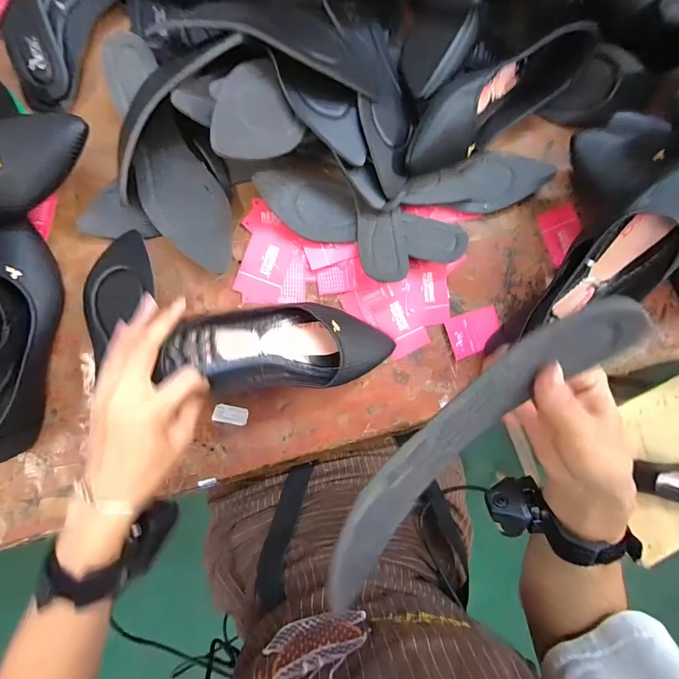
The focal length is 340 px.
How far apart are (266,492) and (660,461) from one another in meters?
0.77

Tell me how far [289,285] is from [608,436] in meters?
0.33

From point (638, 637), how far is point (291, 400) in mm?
358

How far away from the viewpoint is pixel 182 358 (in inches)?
13.12

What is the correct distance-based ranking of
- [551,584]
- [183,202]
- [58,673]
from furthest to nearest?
1. [183,202]
2. [551,584]
3. [58,673]

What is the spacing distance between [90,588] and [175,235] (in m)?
0.33

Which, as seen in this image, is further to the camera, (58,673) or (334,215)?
(334,215)

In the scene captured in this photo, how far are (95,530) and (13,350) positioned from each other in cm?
22.9

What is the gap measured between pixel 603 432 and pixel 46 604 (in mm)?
402

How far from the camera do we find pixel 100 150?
40.3 centimetres

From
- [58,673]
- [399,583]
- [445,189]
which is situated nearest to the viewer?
[58,673]

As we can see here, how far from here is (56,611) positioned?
9.94 inches

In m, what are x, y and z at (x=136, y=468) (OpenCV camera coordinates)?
(-0.155, 0.099, 0.263)

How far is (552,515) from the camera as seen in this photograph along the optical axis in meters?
0.28

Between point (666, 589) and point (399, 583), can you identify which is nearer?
point (399, 583)

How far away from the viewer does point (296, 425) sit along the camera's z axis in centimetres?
41.8

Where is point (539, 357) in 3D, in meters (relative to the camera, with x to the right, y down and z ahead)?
(0.112, 0.010, 0.193)

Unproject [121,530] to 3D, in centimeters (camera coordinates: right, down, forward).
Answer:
(-17.0, 14.9, 26.9)

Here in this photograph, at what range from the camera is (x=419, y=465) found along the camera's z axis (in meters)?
0.21

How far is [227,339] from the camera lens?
0.36 meters

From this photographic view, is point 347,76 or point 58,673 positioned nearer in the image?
point 58,673

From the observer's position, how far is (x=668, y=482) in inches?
27.71

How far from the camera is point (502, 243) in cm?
45.4
